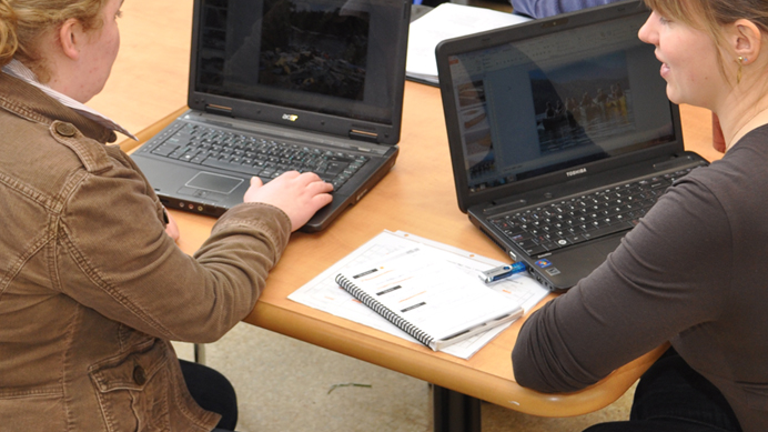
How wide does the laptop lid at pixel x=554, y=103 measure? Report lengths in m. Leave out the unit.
0.320
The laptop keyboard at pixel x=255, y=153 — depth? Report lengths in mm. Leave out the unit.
2445
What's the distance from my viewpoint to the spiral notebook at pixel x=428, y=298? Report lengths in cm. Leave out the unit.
214.3
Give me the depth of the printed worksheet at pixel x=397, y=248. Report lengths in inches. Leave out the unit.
88.8
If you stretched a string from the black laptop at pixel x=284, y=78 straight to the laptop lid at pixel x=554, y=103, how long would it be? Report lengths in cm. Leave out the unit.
43.8
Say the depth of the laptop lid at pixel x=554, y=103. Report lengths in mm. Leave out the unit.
2338
